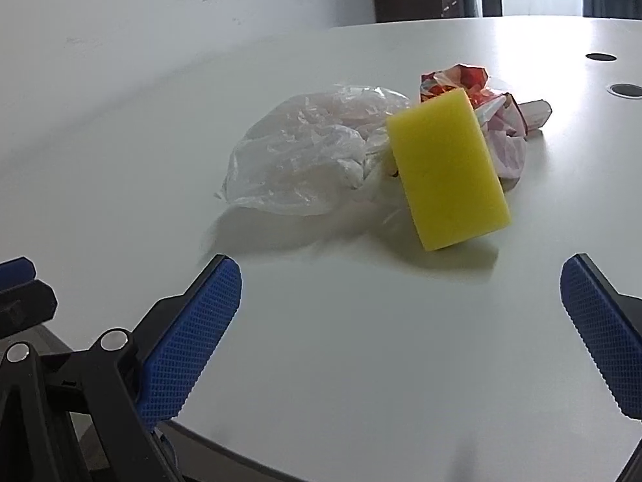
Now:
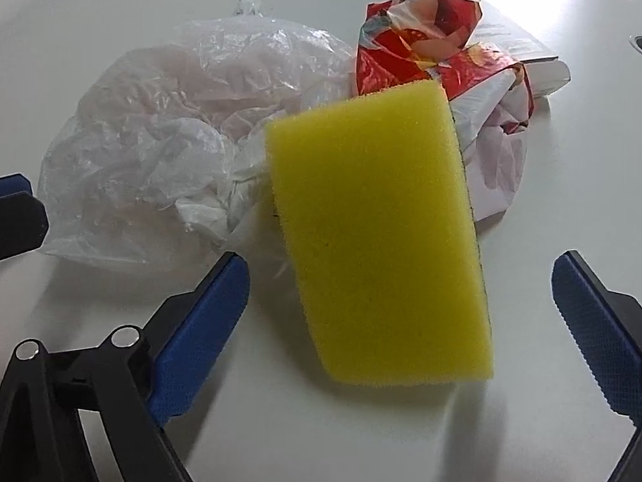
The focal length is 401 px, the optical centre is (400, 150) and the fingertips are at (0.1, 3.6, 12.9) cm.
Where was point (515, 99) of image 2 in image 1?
[513, 119]
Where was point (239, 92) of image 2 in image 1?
[362, 115]
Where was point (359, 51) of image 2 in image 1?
[421, 97]
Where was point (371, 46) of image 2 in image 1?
[427, 94]
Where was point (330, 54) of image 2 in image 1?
[406, 99]
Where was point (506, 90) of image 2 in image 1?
[501, 105]
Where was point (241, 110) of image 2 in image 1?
[363, 125]
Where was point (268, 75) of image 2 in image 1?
[376, 108]
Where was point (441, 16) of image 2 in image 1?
[463, 78]
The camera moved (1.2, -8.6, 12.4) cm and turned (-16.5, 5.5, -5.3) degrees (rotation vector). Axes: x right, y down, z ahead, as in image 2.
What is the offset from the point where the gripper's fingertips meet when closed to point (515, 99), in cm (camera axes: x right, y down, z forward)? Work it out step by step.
Match in image 1: (513, 119)
Lens distortion: small
Without the rotation = (513, 119) rotated by (16.5, -5.5, 5.3) degrees = (486, 9)
Disparity in y = 9 - 99 = -90 px
Pixels from centre = 9 - 150 = -141 px
Depth = (focal length · move down - pixels from centre · move ahead) / disparity = (401 · (-8.6) - (-141) · 12.4) / (-90) = (-3448.6 - (-1748.4)) / (-90) = -1700.2 / (-90) = 18.9 cm
Right of the camera ≈ 5.6 cm
Down from the camera ≈ -2.5 cm
From the fingertips = (right, down, depth) - fingertips = (5.6, -2.5, 18.9) - (0.1, 3.6, 12.9) = (5.5, -6.1, 6.0) cm
Between the fingers? no
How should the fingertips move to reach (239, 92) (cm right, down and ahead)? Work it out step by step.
Match in image 1: (362, 115)
Lens distortion: small
Without the rotation = (362, 115) rotated by (16.5, -5.5, 5.3) degrees = (328, -15)
Disparity in y = -15 - 92 = -107 px
Pixels from centre = -15 - 150 = -165 px
Depth = (focal length · move down - pixels from centre · move ahead) / disparity = (401 · (-8.6) - (-165) · 12.4) / (-107) = (-3448.6 - (-2046)) / (-107) = -1402.6 / (-107) = 13.1 cm
Right of the camera ≈ -5.6 cm
Down from the camera ≈ -2.0 cm
From the fingertips = (right, down, depth) - fingertips = (-5.6, -2.0, 13.1) - (0.1, 3.6, 12.9) = (-5.7, -5.6, 0.2) cm
Between the fingers? no
